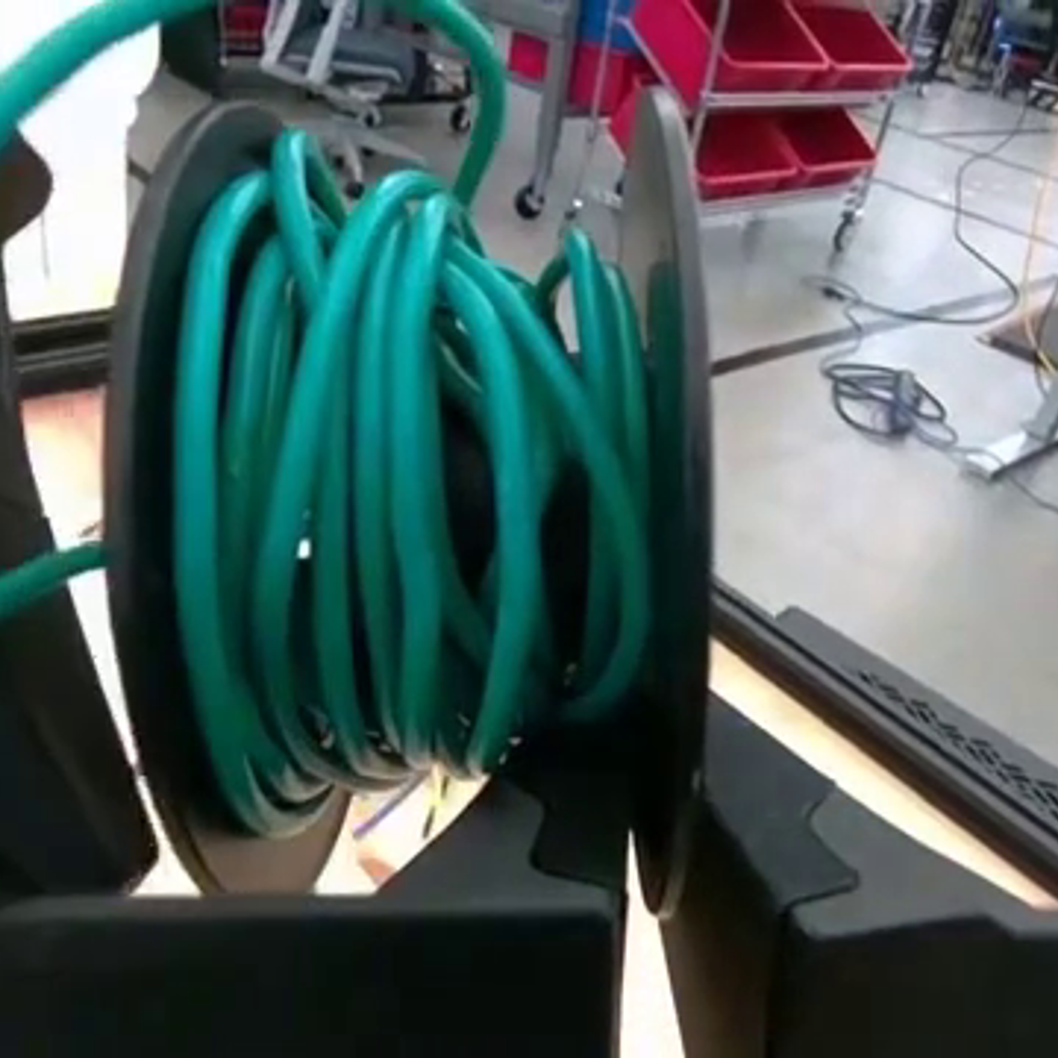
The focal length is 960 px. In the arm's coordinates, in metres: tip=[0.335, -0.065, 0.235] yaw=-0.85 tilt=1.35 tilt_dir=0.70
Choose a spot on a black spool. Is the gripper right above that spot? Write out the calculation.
Black spool: pixel (674, 442)
Going straight down, the gripper lands at: (636, 696)
Offset right in the picture ≈ -0.003 m
Offset up in the picture ≈ -0.009 m, after correcting for the viewing angle (in raw pixels, the point is above the landing spot)
Picture right, in the arm's axes = (cos(yaw), sin(yaw)) = (cos(-0.85), sin(-0.85)) = (0.660, -0.751)
Picture up, in the arm's axes = (-sin(yaw), cos(yaw)) = (0.751, 0.660)
Move = offset right × picture right + offset up × picture up = -0.003 × (0.660, -0.751) + (-0.009) × (0.751, 0.660) = (-0.009, -0.004) m
Goal = tip + move = (0.335, -0.065) + (-0.009, -0.004) = (0.326, -0.069) m
Distance to move = √((-0.009)² + (-0.004)²) = 0.010 m
Lined up (within 0.02 m)? 0.010 < 0.02, so yes
